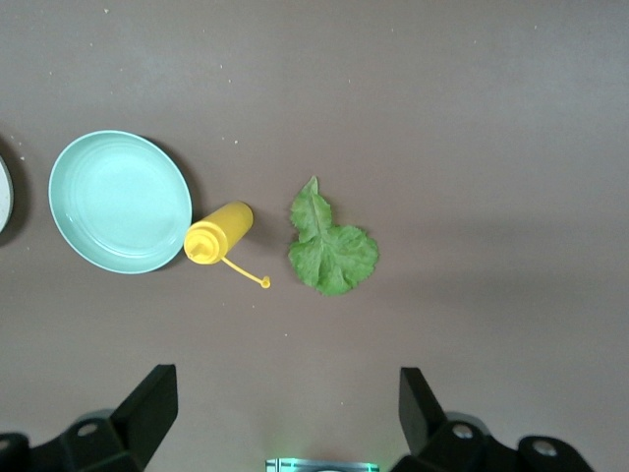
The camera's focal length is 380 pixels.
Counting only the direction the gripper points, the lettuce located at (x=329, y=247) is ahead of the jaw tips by 37.2 cm.
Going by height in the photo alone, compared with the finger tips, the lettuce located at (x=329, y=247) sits higher.
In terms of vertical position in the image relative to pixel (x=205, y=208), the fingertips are further down.
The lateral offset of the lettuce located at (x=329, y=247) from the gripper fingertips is 3.2 cm right.
